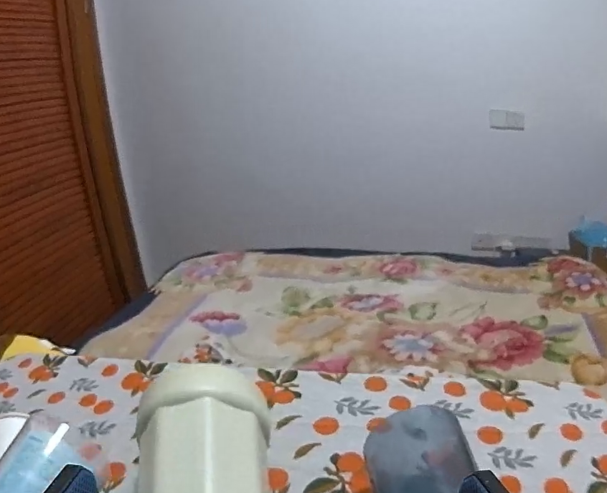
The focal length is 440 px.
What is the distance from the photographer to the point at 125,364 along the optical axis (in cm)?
42.5

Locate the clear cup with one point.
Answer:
[25, 471]

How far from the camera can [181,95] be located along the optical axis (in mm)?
2103

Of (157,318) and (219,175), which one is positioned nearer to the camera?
(157,318)

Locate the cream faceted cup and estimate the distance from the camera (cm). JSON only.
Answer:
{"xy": [208, 484], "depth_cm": 18.5}

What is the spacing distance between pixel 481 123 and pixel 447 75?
26.2 cm

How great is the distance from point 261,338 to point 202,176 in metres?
1.445

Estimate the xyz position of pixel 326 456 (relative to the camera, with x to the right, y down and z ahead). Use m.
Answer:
(0.018, 0.149, 0.289)

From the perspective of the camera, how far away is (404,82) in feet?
6.211

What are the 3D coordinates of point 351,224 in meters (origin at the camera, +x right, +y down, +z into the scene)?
(0.233, -0.109, 2.167)

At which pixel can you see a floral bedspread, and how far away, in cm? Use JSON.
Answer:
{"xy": [398, 319], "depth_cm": 101.1}

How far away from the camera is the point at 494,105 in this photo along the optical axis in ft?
6.023

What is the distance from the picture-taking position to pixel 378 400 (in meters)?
0.346

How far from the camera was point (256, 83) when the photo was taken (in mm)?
2018

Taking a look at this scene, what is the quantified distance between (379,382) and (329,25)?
188.8 centimetres

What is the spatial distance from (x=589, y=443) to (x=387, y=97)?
1.869 m

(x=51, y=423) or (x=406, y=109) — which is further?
(x=406, y=109)

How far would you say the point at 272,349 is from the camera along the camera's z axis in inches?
36.33

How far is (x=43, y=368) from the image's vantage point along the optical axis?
1.404ft

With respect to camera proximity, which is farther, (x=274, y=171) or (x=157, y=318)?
(x=274, y=171)
